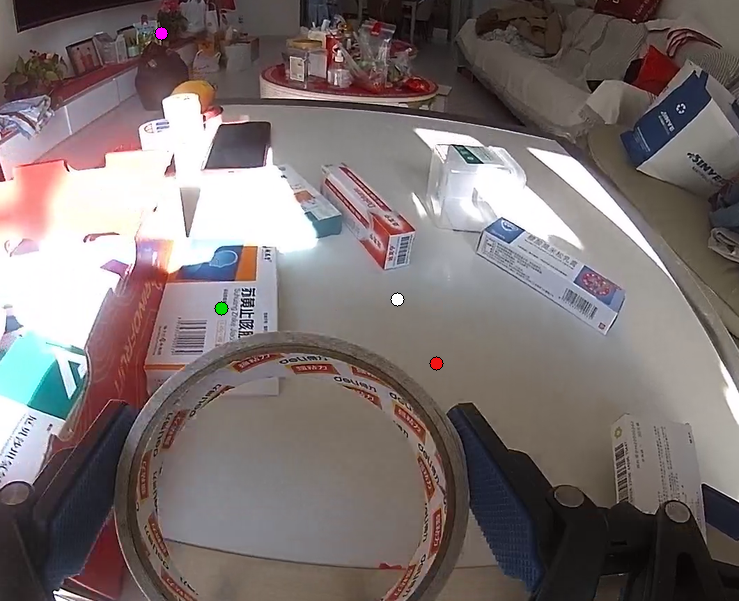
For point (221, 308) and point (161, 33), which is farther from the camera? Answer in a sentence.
Point (161, 33) is more distant.
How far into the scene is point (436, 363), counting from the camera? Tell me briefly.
Around 28.1 centimetres.
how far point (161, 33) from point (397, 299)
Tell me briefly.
Approximately 347.2 centimetres.
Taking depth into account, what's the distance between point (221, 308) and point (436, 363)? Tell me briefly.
Best guess: 14.4 centimetres.
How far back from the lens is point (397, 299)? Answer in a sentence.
It's about 32.3 centimetres away.
